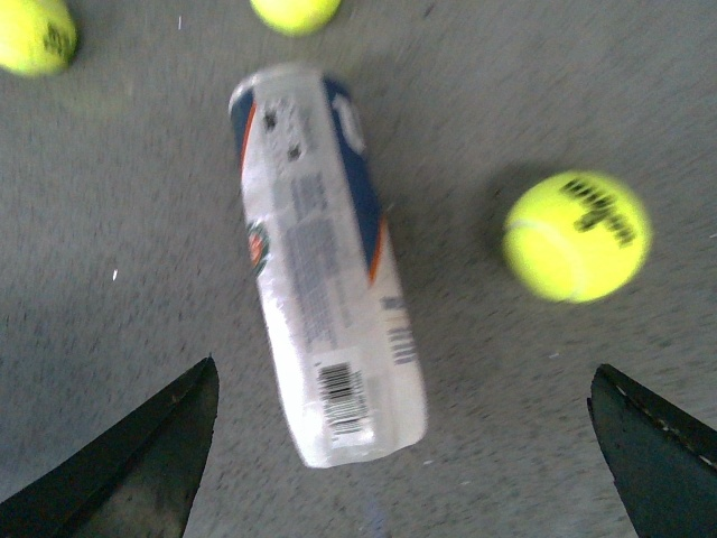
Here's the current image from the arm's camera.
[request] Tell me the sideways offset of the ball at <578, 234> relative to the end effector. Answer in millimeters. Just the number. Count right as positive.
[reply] +86
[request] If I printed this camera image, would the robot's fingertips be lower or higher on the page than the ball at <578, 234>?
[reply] Lower
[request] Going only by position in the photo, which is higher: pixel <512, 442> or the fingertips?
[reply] The fingertips
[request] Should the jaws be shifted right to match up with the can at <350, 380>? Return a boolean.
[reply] False
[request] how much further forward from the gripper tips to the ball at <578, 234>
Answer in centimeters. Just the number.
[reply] 9.9
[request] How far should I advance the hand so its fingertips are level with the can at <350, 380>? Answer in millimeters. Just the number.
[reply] 76
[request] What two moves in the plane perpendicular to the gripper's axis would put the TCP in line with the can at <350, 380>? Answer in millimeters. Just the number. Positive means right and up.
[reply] (-12, -74)
